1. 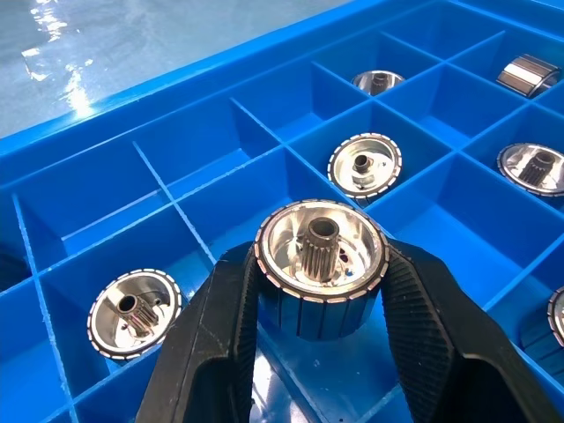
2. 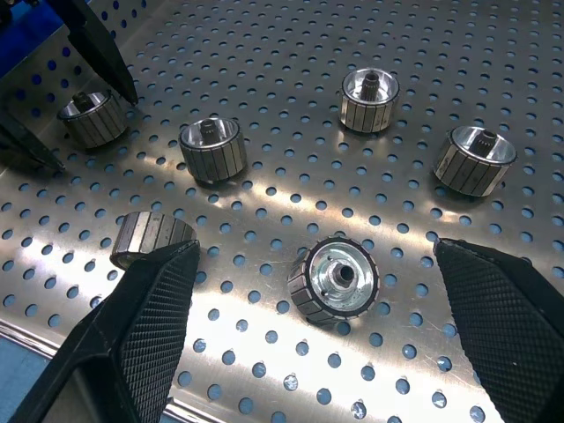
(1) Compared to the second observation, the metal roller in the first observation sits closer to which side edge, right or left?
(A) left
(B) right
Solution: (A) left
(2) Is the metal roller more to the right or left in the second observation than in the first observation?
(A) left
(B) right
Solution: (B) right
